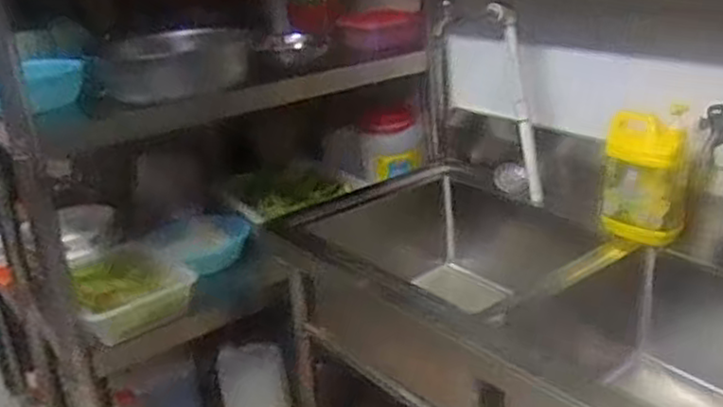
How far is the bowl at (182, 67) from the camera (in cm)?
141.2
